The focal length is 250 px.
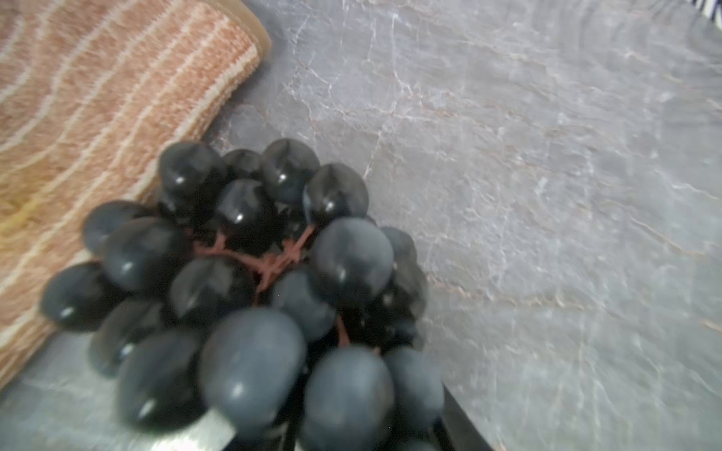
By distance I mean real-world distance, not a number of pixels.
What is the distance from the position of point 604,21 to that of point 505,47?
0.236 ft

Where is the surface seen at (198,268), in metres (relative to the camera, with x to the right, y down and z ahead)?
(-0.039, 0.009, 0.061)

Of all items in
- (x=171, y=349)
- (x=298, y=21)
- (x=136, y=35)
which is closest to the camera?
(x=171, y=349)

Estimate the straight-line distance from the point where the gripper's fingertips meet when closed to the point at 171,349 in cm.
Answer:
6.2

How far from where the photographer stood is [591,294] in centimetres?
12.6

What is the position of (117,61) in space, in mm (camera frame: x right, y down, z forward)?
(-92, -60, 95)

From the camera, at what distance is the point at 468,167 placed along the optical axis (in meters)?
0.125

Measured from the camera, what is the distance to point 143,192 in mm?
92

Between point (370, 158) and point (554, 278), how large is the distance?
105 mm

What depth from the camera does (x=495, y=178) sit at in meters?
0.126

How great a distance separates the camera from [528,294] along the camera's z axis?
0.396 ft

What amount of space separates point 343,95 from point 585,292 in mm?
150

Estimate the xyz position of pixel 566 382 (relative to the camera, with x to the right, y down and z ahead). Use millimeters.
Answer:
(97, 67, 118)

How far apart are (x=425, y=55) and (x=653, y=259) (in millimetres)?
157

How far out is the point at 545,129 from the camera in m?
0.134

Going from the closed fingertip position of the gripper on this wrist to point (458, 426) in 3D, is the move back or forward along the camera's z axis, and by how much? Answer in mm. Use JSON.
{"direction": "back", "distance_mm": 31}

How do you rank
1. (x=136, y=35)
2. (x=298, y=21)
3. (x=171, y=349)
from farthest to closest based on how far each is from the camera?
(x=298, y=21)
(x=136, y=35)
(x=171, y=349)

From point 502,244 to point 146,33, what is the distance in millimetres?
173

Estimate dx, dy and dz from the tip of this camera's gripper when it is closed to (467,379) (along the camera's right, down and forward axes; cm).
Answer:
(4.9, 1.1, 1.7)

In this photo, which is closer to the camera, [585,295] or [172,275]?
[172,275]

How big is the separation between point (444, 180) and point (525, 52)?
8.7 centimetres

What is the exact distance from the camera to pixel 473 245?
12.0 cm

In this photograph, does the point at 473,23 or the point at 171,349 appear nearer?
the point at 171,349

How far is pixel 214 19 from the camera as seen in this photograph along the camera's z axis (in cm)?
10.0

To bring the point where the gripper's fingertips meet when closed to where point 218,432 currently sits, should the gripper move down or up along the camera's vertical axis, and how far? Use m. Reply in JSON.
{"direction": "down", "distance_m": 0.021}

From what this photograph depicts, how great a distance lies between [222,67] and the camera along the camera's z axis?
3.83 inches

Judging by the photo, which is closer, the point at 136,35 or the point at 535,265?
the point at 136,35
